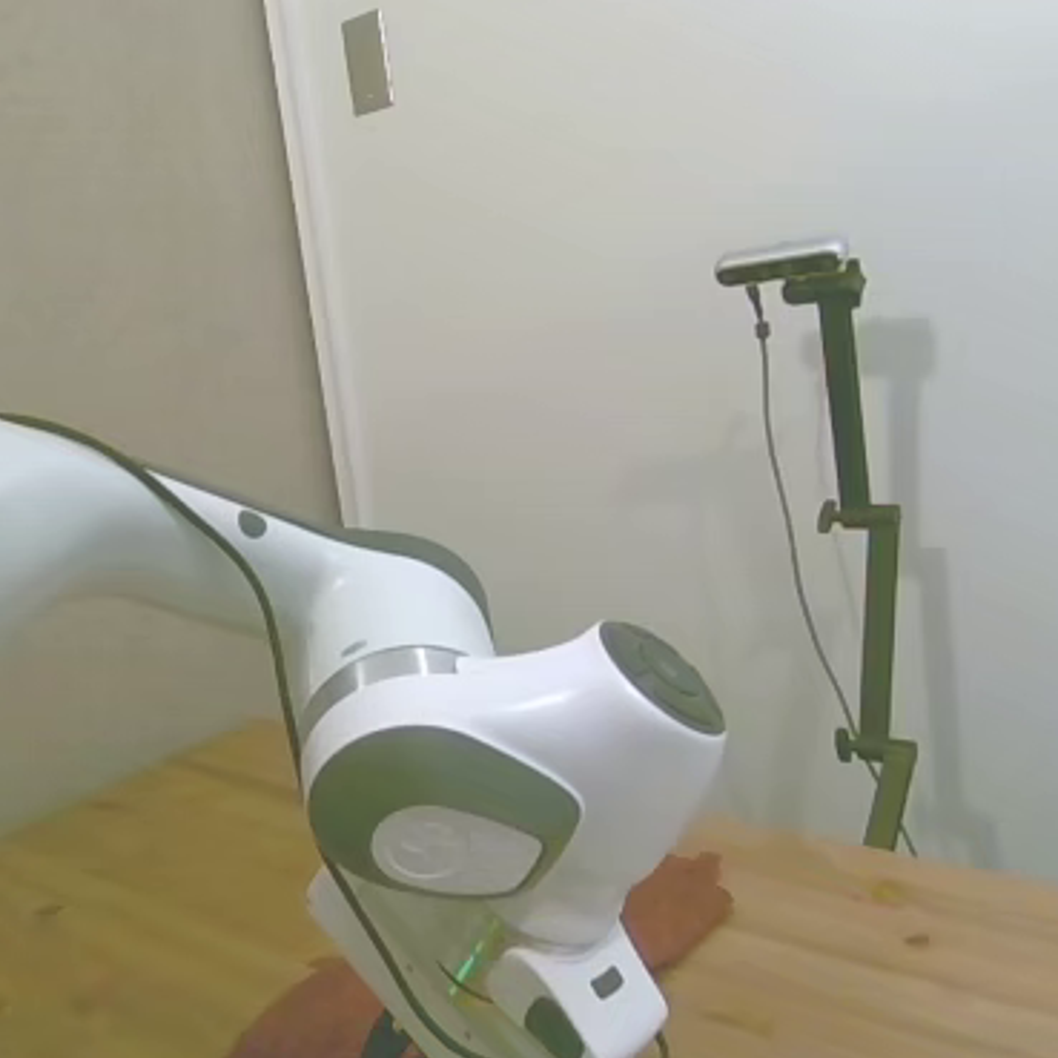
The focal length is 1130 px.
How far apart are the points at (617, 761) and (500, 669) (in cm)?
6.0
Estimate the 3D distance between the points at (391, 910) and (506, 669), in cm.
19.0
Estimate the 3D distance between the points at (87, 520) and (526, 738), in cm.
19.1
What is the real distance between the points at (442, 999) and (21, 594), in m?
0.305
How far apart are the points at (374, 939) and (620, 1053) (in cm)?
14.8
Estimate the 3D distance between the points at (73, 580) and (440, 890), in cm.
19.5
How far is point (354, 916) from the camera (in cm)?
60.2
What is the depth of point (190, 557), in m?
0.494
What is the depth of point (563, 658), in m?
0.466
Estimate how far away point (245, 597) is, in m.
0.517
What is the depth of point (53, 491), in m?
0.408
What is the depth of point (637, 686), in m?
0.453
